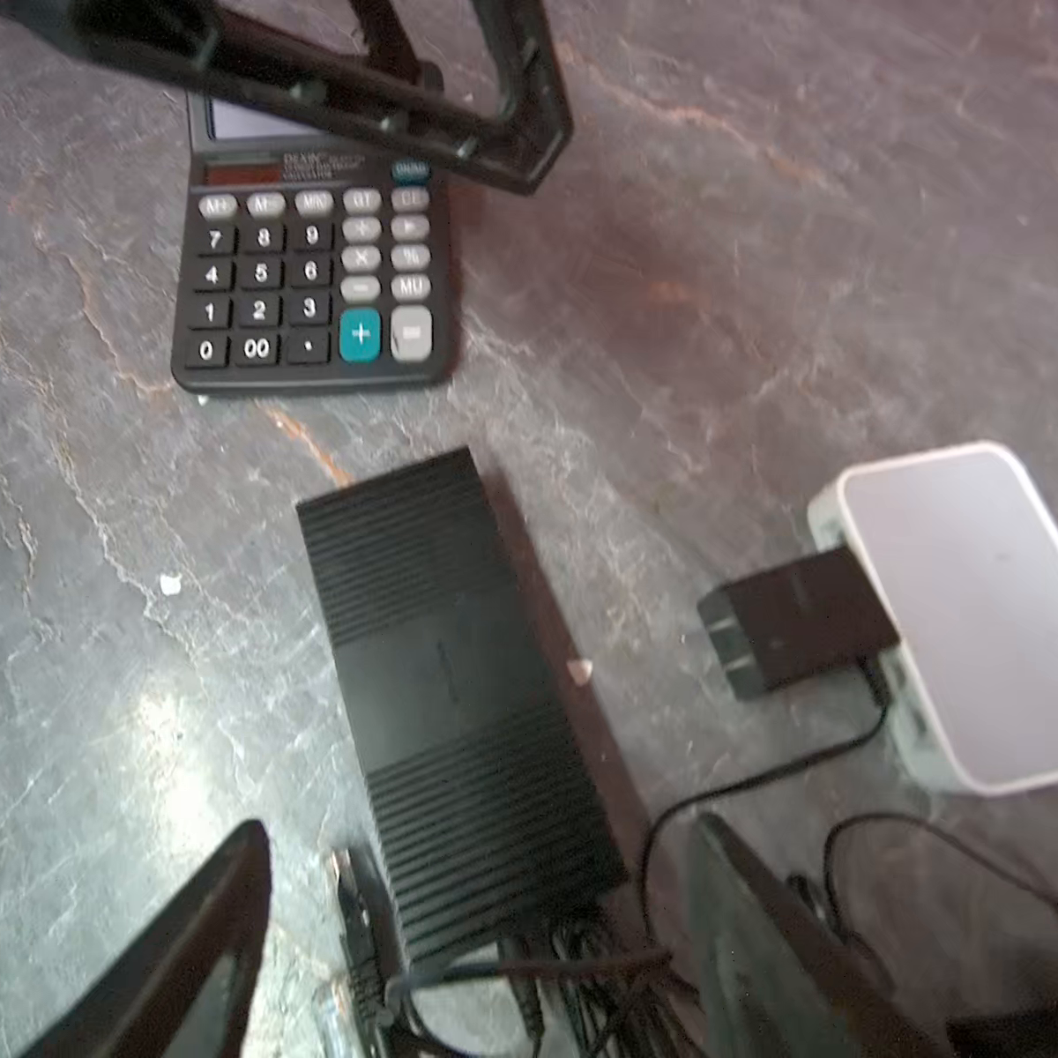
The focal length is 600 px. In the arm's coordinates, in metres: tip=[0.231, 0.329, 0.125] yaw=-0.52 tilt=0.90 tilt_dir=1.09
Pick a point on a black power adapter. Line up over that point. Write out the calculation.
Black power adapter: at (799, 618)
Where the gripper would land: (480, 830)
Error right in the picture ≈ 0.105 m
Error up in the picture ≈ 0.058 m
Picture right, in the arm's axes = (cos(yaw), sin(yaw)) = (cos(-0.52), sin(-0.52)) = (0.868, -0.497)
Picture up, in the arm's axes = (-sin(yaw), cos(yaw)) = (0.497, 0.868)
Move = error right · picture right + error up · picture up = 0.105 · (0.868, -0.497) + 0.058 · (0.497, 0.868) = (0.120, -0.002) m
Goal = tip + move = (0.231, 0.329) + (0.120, -0.002) = (0.351, 0.327) m
Distance to move = √(0.120² + (-0.002)²) = 0.120 m
Lined up before the move (within 0.02 m)? 0.120 ≥ 0.02, so no
